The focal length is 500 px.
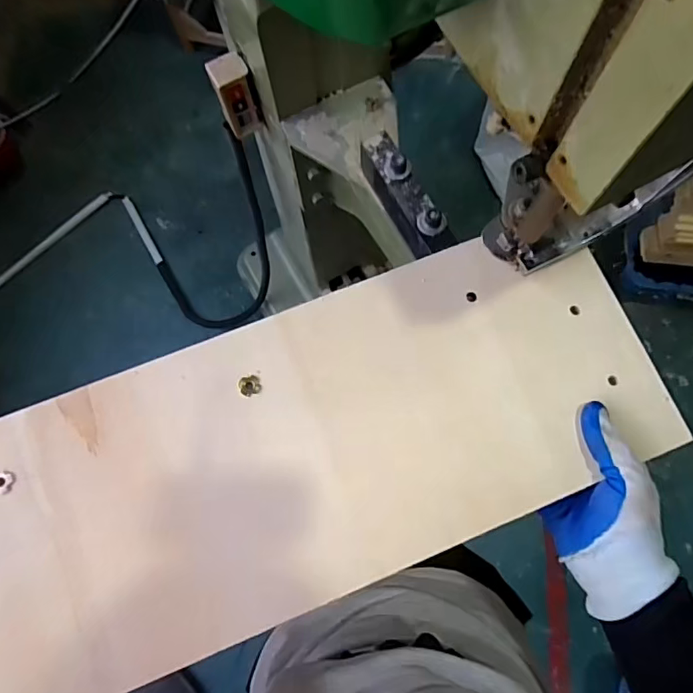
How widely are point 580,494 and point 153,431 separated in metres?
0.340

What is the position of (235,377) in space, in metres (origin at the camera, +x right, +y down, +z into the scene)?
(-0.089, 0.025, 0.400)

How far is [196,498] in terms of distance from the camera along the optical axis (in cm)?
37.5

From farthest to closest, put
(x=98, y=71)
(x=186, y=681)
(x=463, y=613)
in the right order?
(x=98, y=71), (x=186, y=681), (x=463, y=613)

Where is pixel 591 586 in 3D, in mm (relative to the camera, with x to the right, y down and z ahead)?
(184, 180, 373)

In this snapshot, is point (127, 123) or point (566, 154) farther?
point (127, 123)

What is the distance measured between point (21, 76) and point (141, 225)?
78.7cm

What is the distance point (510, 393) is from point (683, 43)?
0.281 m

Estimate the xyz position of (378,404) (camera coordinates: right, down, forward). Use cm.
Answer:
(2.5, 4.6, 39.8)

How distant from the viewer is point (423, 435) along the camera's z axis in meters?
0.396

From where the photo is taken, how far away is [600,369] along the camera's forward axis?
410 millimetres

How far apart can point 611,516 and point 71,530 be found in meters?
0.401

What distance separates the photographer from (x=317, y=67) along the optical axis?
0.628m

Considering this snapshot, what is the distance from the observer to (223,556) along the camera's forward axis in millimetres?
369

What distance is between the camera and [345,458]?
0.387 metres

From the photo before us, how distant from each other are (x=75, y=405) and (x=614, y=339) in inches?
17.31

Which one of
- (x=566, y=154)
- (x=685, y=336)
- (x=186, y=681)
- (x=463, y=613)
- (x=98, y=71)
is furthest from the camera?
(x=98, y=71)

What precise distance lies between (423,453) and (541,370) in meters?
0.121

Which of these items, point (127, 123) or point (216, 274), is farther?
point (127, 123)

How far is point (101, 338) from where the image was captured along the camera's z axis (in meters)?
1.525

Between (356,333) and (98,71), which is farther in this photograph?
(98,71)

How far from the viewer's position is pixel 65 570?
366 millimetres

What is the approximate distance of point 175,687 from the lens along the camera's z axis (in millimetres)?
1220
